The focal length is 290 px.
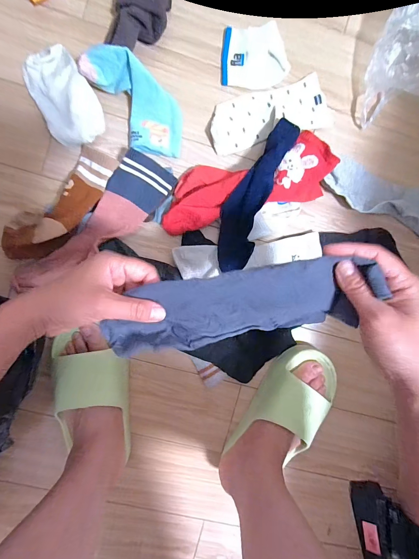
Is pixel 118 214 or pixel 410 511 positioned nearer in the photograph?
pixel 410 511

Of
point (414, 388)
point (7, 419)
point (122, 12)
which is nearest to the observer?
point (414, 388)

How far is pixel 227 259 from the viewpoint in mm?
451

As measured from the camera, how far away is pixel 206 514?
0.49 m

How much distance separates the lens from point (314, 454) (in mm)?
532

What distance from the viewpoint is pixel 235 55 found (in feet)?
1.49

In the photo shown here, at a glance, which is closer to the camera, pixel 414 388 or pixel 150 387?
pixel 414 388

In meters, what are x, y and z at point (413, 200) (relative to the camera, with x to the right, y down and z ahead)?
(0.350, -0.135, 0.492)

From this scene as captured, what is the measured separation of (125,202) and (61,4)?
0.32 meters

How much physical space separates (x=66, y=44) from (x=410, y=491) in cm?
71.1

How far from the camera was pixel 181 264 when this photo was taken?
459 millimetres

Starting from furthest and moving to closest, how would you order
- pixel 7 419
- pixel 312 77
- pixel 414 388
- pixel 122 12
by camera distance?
1. pixel 312 77
2. pixel 122 12
3. pixel 7 419
4. pixel 414 388

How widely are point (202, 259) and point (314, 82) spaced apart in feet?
1.13

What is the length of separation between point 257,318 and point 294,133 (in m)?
0.30

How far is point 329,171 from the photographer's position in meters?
0.45

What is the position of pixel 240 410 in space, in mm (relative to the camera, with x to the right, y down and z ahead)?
(53, 226, 496)

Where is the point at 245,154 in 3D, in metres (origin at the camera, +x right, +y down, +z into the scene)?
(0.059, -0.206, 0.473)

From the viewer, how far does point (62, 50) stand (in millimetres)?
416

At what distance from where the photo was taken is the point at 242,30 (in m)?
0.45

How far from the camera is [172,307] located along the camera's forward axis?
29.3cm

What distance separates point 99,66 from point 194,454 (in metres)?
0.62

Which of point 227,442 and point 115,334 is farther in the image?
point 227,442

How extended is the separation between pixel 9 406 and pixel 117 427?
0.14 meters
